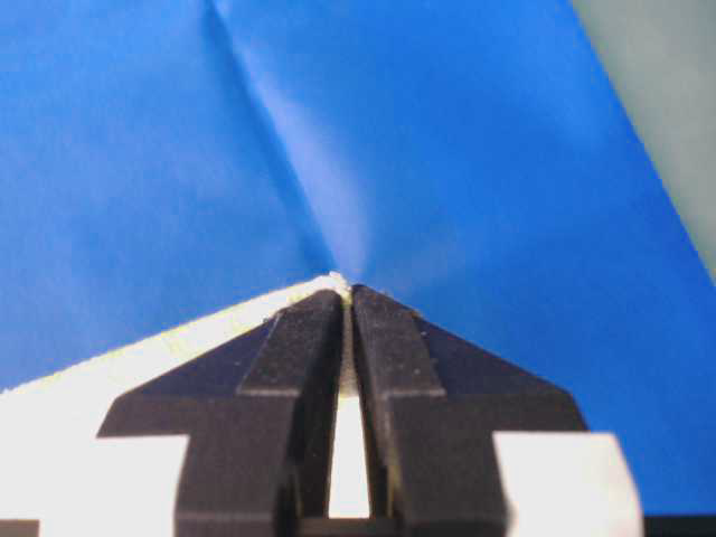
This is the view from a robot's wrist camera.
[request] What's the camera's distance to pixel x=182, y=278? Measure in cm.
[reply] 26.0 cm.
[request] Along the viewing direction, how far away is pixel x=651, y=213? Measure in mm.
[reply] 259 mm.
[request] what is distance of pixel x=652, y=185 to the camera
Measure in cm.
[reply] 26.2 cm.
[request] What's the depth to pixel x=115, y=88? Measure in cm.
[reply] 27.7 cm.
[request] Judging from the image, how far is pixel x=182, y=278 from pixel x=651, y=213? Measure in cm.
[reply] 16.9 cm.
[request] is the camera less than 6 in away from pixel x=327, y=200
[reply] No.
